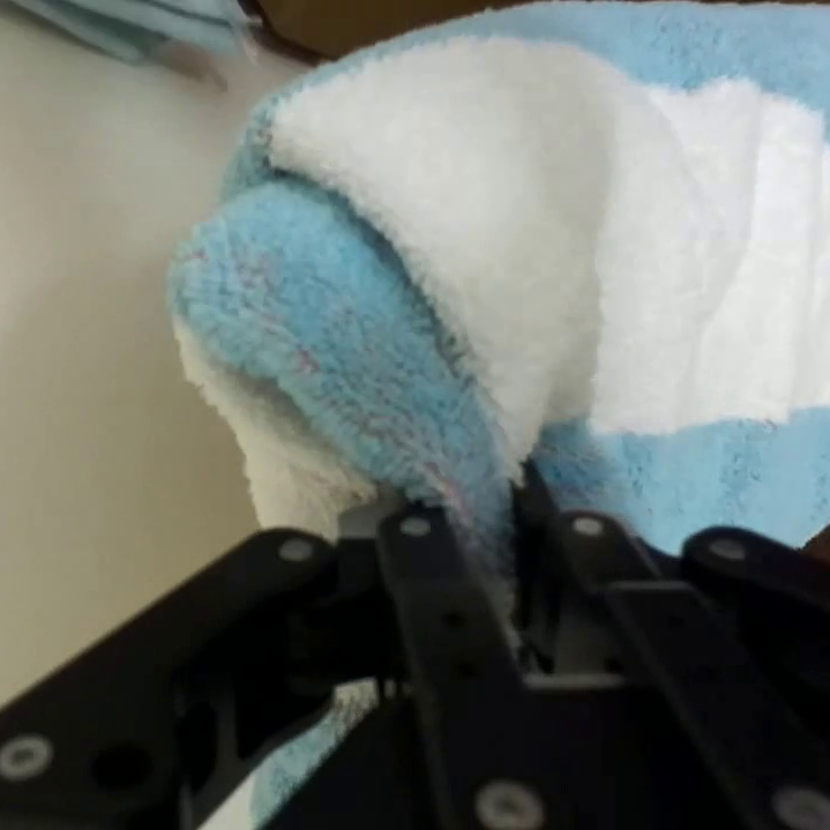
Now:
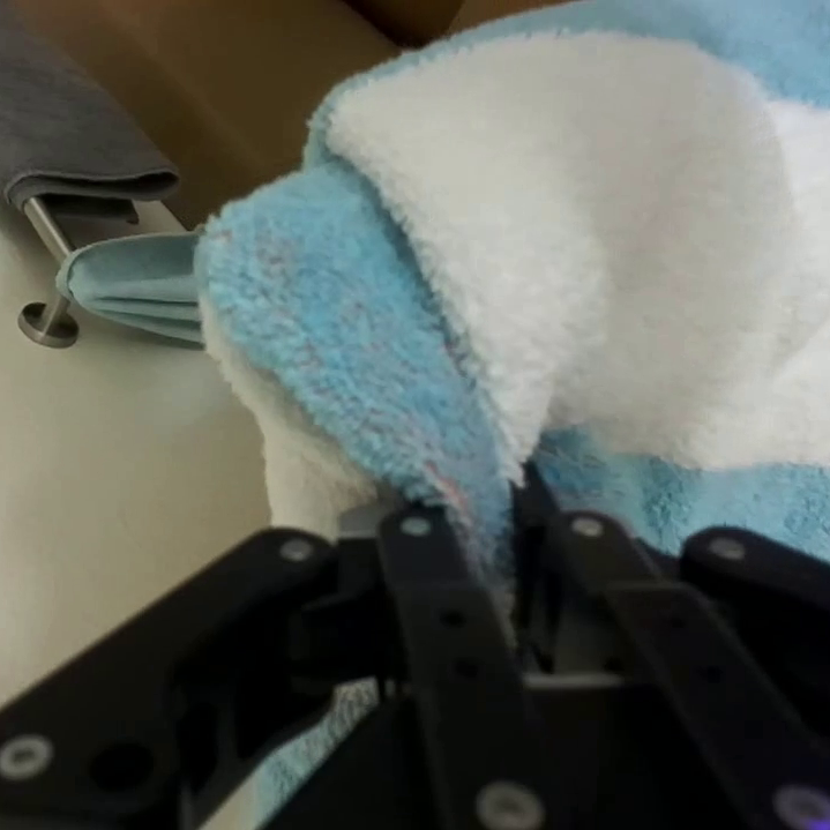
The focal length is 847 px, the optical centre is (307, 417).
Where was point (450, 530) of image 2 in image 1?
on the gripper
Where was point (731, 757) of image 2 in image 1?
on the gripper
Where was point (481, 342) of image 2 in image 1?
moved
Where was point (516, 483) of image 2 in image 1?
moved
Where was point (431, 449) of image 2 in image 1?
moved
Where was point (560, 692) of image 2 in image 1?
on the gripper
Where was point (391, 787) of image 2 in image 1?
on the gripper
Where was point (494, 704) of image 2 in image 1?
on the gripper
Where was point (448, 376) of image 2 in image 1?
moved
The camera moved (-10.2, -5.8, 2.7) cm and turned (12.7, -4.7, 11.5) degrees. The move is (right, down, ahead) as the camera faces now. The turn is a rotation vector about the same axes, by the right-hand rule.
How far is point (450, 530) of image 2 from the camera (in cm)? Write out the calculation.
Match in image 1: it moves with the camera, so can't triangulate
Depth ≈ 13.0 cm
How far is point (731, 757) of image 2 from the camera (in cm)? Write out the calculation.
Match in image 1: it moves with the camera, so can't triangulate
Depth ≈ 7.5 cm
